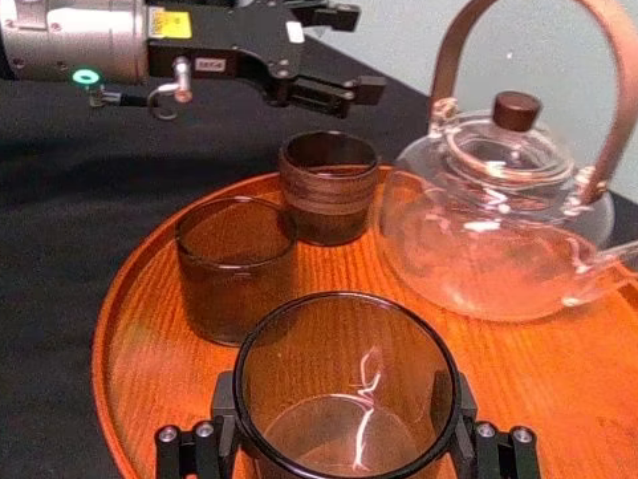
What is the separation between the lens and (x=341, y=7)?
0.39 metres

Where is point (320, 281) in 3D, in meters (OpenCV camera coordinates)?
(0.001, 0.028, 0.349)

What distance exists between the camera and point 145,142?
0.51 metres

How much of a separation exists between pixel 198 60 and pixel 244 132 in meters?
0.20

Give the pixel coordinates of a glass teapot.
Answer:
(500, 210)

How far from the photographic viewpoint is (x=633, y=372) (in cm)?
29.6

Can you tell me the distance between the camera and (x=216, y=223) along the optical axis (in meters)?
0.32

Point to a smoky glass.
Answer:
(342,389)

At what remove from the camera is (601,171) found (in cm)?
26.7

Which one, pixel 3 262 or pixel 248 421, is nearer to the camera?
pixel 248 421

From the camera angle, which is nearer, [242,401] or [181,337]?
[242,401]

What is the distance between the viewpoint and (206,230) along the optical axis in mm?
319

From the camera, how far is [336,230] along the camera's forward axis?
0.37 meters

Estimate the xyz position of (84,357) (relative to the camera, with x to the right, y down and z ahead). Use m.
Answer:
(-0.132, 0.066, 0.293)

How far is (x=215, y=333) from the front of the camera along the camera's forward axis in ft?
0.98

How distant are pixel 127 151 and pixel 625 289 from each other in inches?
16.87

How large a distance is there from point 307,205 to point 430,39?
1.225ft

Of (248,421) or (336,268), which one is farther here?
(336,268)

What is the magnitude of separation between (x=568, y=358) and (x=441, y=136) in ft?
0.51
